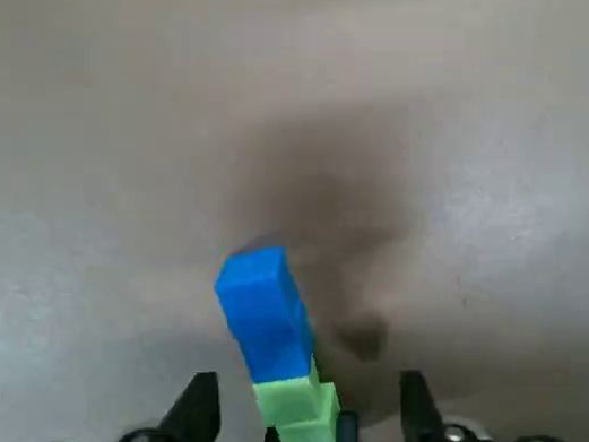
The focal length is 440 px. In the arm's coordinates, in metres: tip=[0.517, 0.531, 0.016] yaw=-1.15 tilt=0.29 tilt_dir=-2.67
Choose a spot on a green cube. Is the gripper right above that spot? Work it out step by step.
Green cube: at (301, 418)
Spot straight below the gripper: (313, 383)
Error right in the picture ~ -0.003 m
Error up in the picture ~ 0.006 m (as if seen from straight overhead; perspective puts the point's pixel below the landing spot)
Picture right, in the arm's axes = (cos(yaw), sin(yaw)) = (cos(-1.15), sin(-1.15)) = (0.408, -0.913)
Picture up, in the arm's axes = (-sin(yaw), cos(yaw)) = (0.913, 0.408)
Move = error right * picture right + error up * picture up = -0.003 * (0.408, -0.913) + 0.006 * (0.913, 0.408) = (0.004, 0.005) m
Target = tip + move = (0.517, 0.531) + (0.004, 0.005) = (0.521, 0.536) m
Distance to move = sqrt(0.004**2 + 0.005**2) = 0.006 m
Lined up (within 0.02 m)? 0.006 < 0.02, so yes
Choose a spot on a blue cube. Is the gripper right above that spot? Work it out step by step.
Blue cube: at (266, 314)
Spot straight below the gripper: (313, 383)
Error right in the picture ~ -0.011 m
Error up in the picture ~ 0.043 m
Picture right, in the arm's axes = (cos(yaw), sin(yaw)) = (cos(-1.15), sin(-1.15)) = (0.408, -0.913)
Picture up, in the arm's axes = (-sin(yaw), cos(yaw)) = (0.913, 0.408)
Move = error right * picture right + error up * picture up = -0.011 * (0.408, -0.913) + 0.043 * (0.913, 0.408) = (0.035, 0.028) m
Target = tip + move = (0.517, 0.531) + (0.035, 0.028) = (0.552, 0.559) m
Distance to move = sqrt(0.035**2 + 0.028**2) = 0.045 m
Lined up (within 0.02 m)? 0.045 >= 0.02, so no
